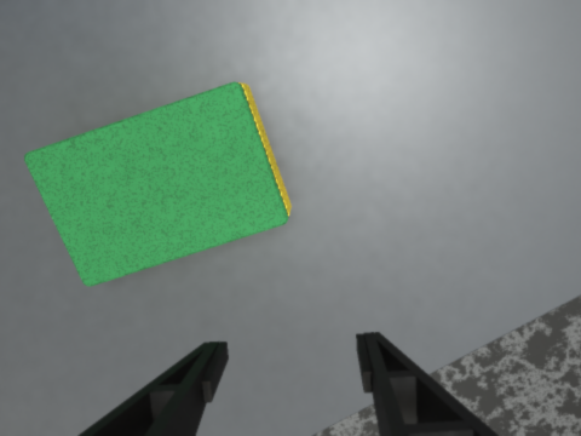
> Which has the lower depth value, the sponge located at (162,184) or the spot at (300,386)?
A. the spot at (300,386)
B. the sponge located at (162,184)
B
> Can you measure the sponge located at (162,184) to the spot at (51,112)?
A. 8 cm
B. 4 cm
A
> What's the z-distance of the spot at (51,112) from the camera?
A. 16 cm
B. 27 cm
B
